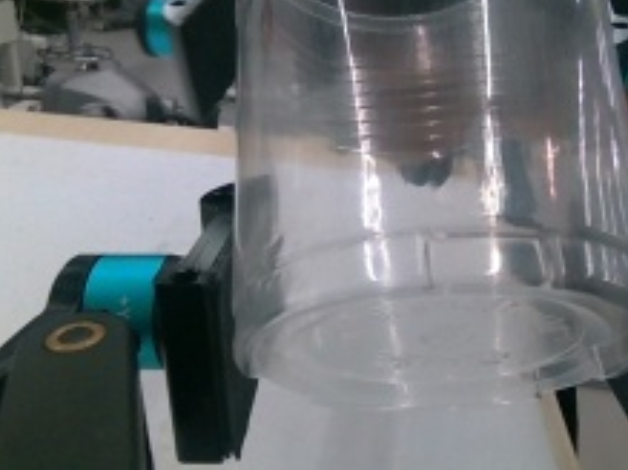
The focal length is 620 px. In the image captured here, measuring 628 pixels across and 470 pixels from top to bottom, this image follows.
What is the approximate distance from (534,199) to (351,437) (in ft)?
0.713

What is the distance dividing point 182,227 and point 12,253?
0.101m

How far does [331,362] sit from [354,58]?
0.136ft

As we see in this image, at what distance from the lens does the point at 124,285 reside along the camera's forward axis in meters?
0.090

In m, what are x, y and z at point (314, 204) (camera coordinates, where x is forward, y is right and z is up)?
(0.078, 0.000, 0.004)

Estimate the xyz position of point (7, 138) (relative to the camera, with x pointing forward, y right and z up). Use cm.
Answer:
(54.9, -25.9, 8.2)

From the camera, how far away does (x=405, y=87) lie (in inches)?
3.04

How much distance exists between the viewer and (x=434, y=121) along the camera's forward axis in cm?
7.6

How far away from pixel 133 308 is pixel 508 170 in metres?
0.053

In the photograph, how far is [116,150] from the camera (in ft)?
1.803

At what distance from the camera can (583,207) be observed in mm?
73

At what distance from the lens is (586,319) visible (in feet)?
0.247

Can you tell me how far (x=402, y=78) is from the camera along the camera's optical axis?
0.078 meters

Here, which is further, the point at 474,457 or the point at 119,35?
the point at 119,35

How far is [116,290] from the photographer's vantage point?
0.295 feet

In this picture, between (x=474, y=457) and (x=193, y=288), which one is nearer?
(x=193, y=288)
